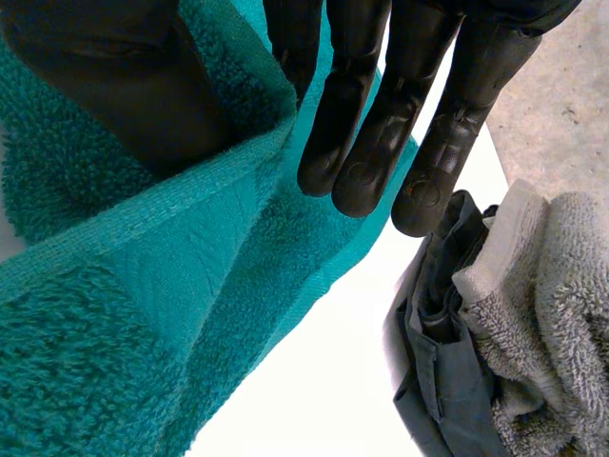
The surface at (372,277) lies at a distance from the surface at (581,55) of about 0.492 metres.
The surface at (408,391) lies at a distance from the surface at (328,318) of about 0.084 metres.
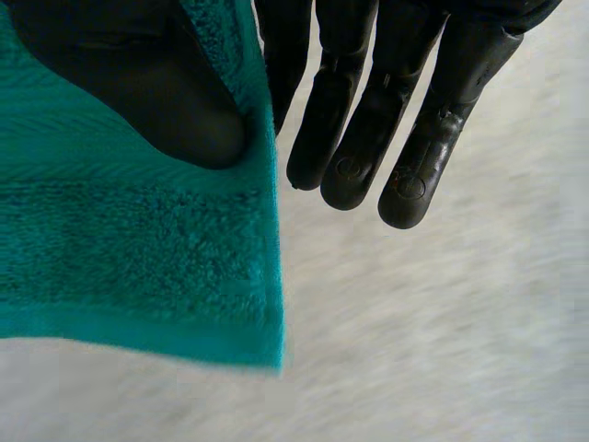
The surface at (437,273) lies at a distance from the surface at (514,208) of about 0.210 metres.
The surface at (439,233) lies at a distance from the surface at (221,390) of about 0.470 metres.
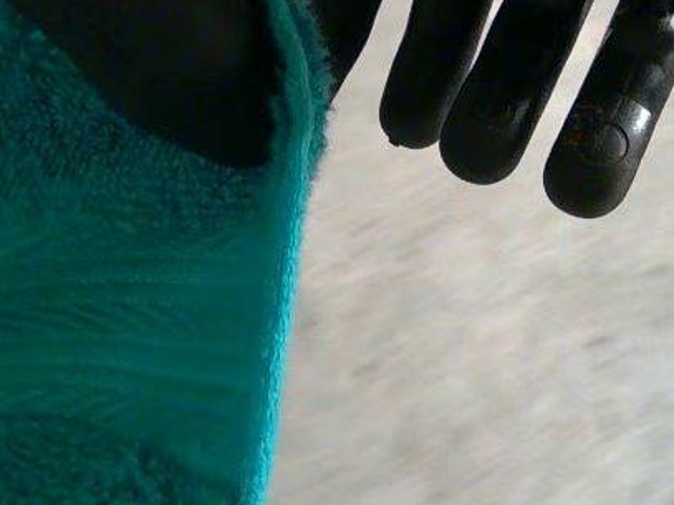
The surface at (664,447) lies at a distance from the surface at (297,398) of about 0.412 metres.
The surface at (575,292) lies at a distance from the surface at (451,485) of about 0.237 metres.
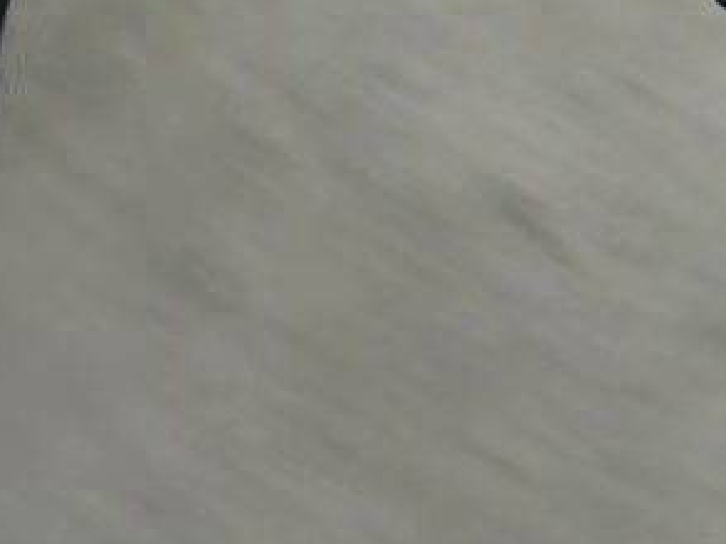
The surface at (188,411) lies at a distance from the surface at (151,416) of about 0.021 metres.
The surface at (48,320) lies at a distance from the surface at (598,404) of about 0.330 metres.
